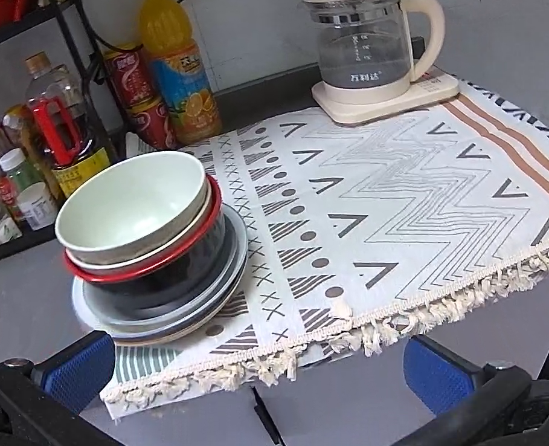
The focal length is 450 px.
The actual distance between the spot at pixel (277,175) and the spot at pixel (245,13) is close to 316 mm.
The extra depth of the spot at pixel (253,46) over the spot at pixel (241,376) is 348 mm.
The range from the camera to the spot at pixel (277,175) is 599 mm.
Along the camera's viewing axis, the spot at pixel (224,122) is 751 mm out.
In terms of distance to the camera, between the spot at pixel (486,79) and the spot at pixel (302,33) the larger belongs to the spot at pixel (486,79).
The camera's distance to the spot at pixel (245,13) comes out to 705 mm.
